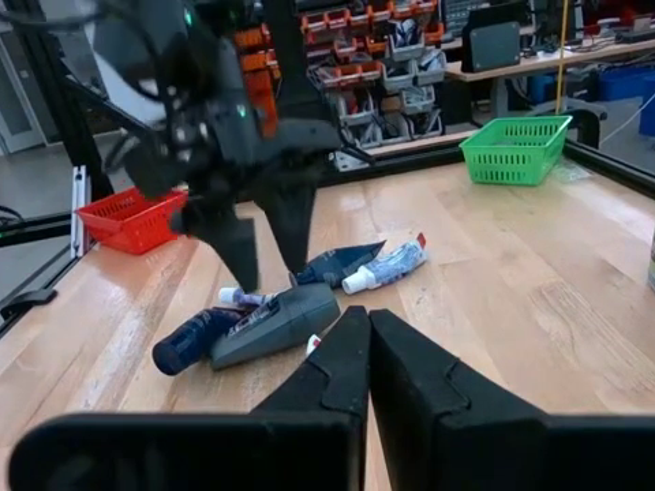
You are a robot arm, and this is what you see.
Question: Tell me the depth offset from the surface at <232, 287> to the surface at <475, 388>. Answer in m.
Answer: -0.414m, approximately.

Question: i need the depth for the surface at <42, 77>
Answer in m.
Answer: I'd estimate 0.631m.

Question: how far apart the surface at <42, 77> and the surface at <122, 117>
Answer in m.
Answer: Best guess: 0.116m.

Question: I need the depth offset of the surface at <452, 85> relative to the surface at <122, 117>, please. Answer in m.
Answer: By about 1.860m.

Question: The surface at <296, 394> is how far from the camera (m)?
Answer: The surface at <296, 394> sits about 0.063m away.

